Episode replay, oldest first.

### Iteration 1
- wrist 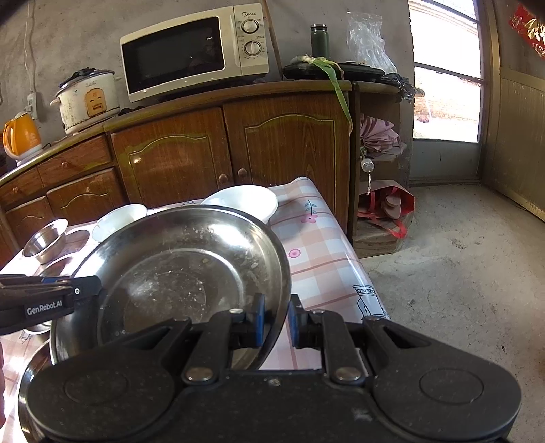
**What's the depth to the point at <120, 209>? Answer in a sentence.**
The point at <120, 209> appears at a camera distance of 482 millimetres.

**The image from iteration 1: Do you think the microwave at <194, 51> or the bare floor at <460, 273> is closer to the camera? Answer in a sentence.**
The microwave at <194, 51> and the bare floor at <460, 273> differ in depth, and the closer of them is the microwave.

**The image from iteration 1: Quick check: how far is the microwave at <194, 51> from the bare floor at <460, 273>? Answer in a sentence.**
The direct distance between the microwave at <194, 51> and the bare floor at <460, 273> works out to 1299 millimetres.


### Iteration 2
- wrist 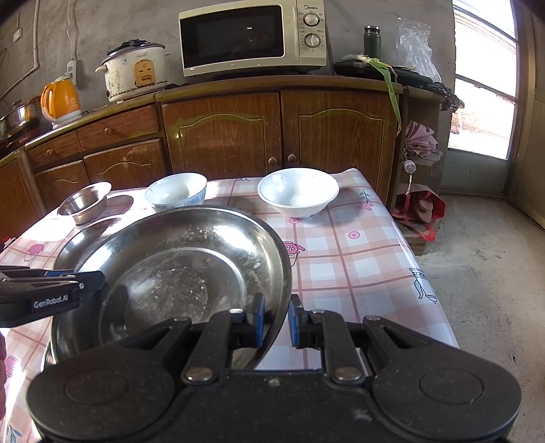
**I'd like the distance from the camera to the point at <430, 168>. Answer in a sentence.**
The point at <430, 168> appears at a camera distance of 1184 millimetres.

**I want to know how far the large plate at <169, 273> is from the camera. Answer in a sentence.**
From the look of it, the large plate at <169, 273> is 204 millimetres from the camera.

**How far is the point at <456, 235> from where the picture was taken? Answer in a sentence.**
Looking through the camera, the point at <456, 235> is about 1109 millimetres away.

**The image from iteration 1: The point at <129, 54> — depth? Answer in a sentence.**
The estimated depth of the point at <129, 54> from the camera is 551 millimetres.

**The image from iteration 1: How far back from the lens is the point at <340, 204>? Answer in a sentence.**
Relative to the camera, the point at <340, 204> sits at a depth of 857 millimetres.

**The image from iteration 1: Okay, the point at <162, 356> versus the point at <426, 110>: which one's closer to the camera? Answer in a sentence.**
Of the point at <162, 356> and the point at <426, 110>, the one in front from the camera's view is the point at <162, 356>.

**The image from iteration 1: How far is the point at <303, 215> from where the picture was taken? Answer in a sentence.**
The point at <303, 215> is at a depth of 473 millimetres.

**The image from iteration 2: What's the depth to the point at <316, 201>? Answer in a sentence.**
The distance between the lens and the point at <316, 201> is 499 millimetres.

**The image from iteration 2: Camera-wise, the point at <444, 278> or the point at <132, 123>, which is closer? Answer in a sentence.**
Looking at the point at <444, 278> and the point at <132, 123>, what sits nearer the lens is the point at <132, 123>.

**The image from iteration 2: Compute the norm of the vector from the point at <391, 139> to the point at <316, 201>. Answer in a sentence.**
The 3D distance between the point at <391, 139> and the point at <316, 201> comes to 440 millimetres.

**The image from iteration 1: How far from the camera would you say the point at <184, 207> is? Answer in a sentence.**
From where the picture was taken, the point at <184, 207> is about 225 millimetres away.

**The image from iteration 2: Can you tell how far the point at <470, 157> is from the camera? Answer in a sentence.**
The camera is separated from the point at <470, 157> by 1342 millimetres.

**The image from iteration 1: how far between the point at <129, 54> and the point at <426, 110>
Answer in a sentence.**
A string stretched from the point at <129, 54> to the point at <426, 110> would measure 1704 millimetres.

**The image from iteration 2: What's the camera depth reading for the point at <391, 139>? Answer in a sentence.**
The point at <391, 139> appears at a camera distance of 712 millimetres.

